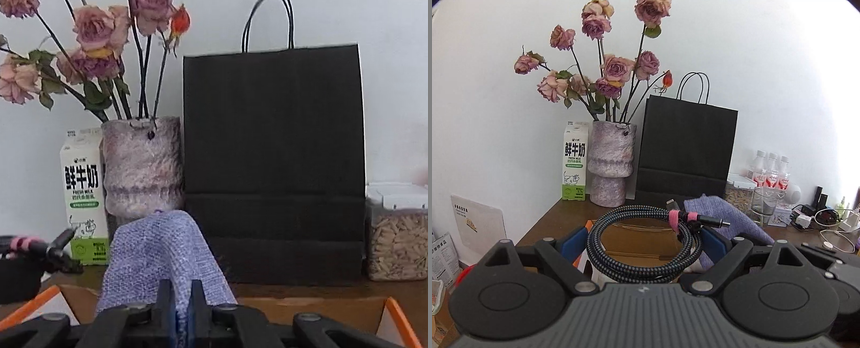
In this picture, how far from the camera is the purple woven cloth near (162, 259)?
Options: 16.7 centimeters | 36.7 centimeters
16.7 centimeters
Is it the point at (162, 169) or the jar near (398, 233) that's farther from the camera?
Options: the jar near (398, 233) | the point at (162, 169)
the point at (162, 169)
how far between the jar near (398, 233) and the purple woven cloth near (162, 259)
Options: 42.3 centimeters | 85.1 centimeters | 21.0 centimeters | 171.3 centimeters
42.3 centimeters
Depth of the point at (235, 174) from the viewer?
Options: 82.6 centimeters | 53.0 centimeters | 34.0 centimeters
53.0 centimeters
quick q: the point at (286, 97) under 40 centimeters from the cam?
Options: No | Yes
No
